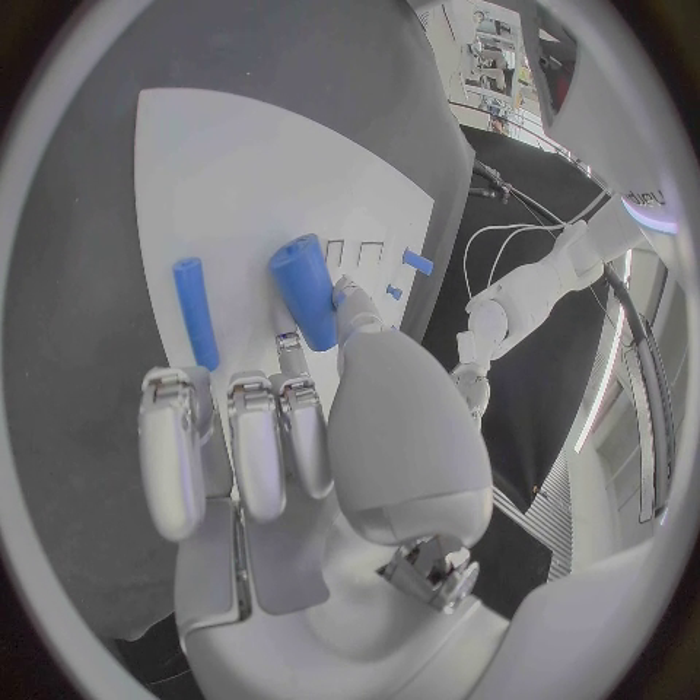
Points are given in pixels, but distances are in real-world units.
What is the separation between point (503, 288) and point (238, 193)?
432 mm

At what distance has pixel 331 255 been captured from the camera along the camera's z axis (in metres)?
0.159

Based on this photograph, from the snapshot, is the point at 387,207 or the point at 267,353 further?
the point at 387,207

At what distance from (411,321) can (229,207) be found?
1.549 feet

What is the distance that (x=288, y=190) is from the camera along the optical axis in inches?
4.24

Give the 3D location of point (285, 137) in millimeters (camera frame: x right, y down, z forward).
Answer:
(-36, -102, 90)

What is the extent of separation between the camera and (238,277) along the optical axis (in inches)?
4.19

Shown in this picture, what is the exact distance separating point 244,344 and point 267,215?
7.2 centimetres

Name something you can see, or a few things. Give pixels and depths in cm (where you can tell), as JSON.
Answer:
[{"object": "thin blue peg", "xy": [193, 312], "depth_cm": 7.9}, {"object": "short blue cylinder", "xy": [304, 290]}]

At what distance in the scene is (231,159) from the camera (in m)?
0.074

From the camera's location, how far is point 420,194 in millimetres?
254

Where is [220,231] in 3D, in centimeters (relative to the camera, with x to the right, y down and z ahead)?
(-6.7, -5.1, 8.7)

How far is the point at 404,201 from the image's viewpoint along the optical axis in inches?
8.80

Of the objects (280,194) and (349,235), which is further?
(349,235)

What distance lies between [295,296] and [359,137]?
127 millimetres

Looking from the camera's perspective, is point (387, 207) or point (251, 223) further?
point (387, 207)

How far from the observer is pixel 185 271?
7.0 centimetres

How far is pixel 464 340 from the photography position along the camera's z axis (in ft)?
1.070
